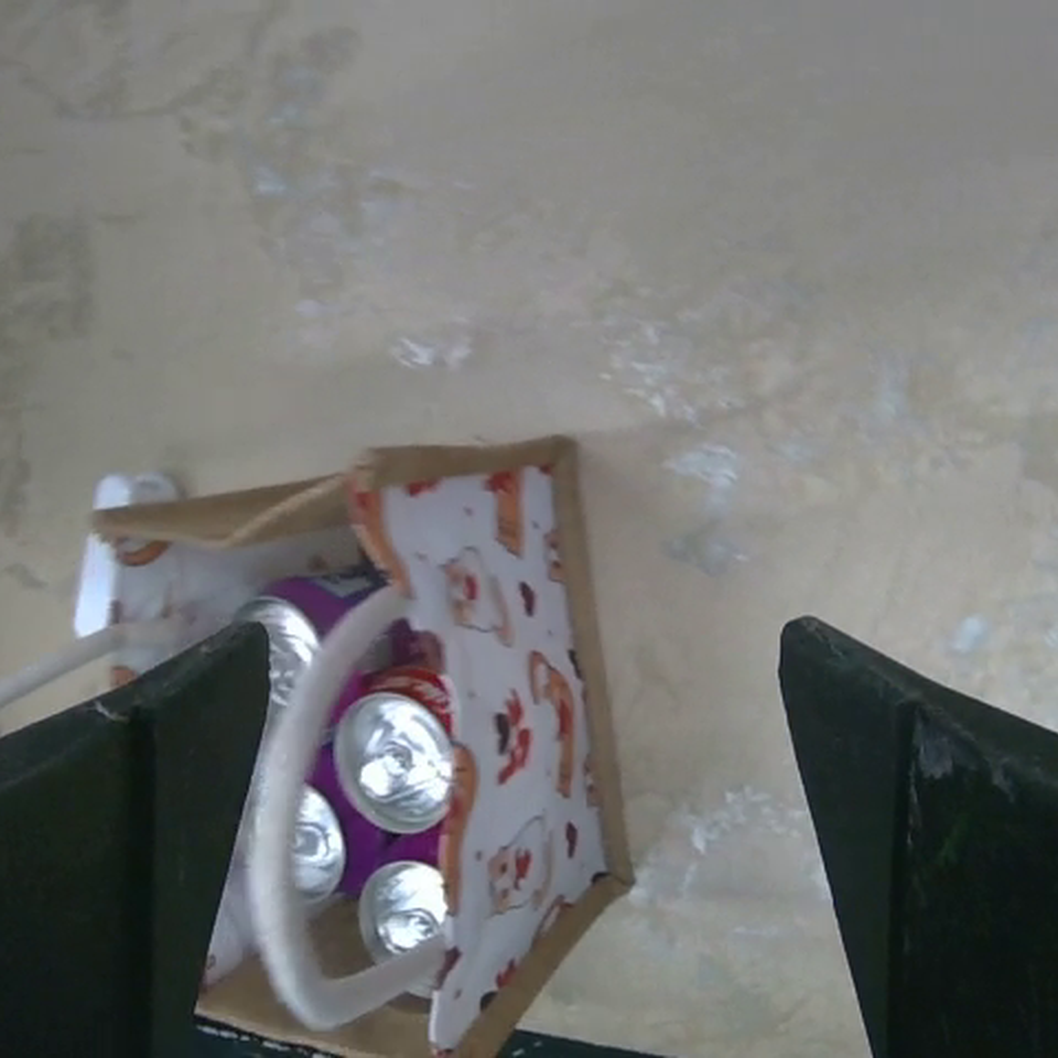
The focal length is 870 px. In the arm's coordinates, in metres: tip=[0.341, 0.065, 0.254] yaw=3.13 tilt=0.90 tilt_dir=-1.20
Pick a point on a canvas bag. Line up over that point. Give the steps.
Canvas bag: pixel (474, 530)
Spot straight below the gripper: (775, 535)
Gap right in the picture ≈ -0.093 m
Gap up in the picture ≈ 0.006 m
Picture right, in the arm's axes = (cos(yaw), sin(yaw)) = (cos(3.13), sin(3.13)) = (-1.000, 0.012)
Picture up, in the arm's axes = (-sin(yaw), cos(yaw)) = (-0.012, -1.000)
Move = gap right · picture right + gap up · picture up = -0.093 · (-1.000, 0.012) + 0.006 · (-0.012, -1.000) = (0.093, -0.007) m
Goal = tip + move = (0.341, 0.065) + (0.093, -0.007) = (0.434, 0.058) m
Length of the move = √(0.093² + (-0.007)²) = 0.093 m
Lined up to begin with (within 0.02 m)? 0.093 ≥ 0.02, so no
